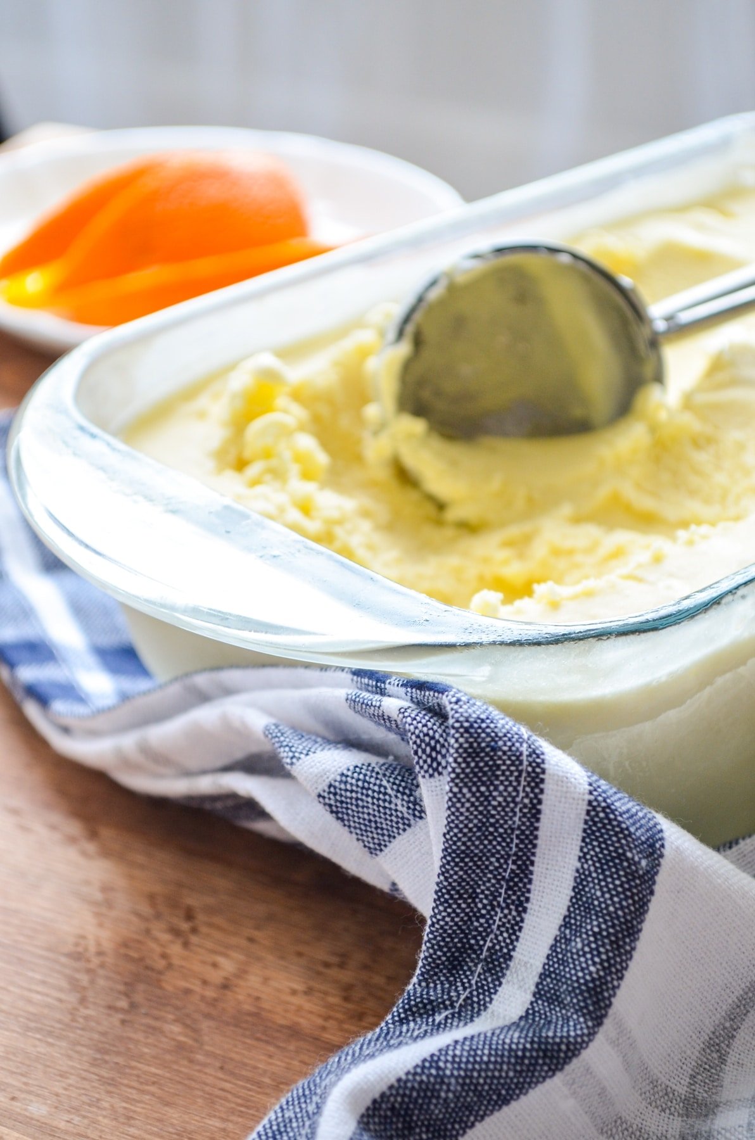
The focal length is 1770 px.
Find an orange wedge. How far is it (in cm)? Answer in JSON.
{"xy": [175, 283], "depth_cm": 46.8}
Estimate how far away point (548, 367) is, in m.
0.382
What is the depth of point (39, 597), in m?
0.399
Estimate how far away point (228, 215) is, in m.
0.476
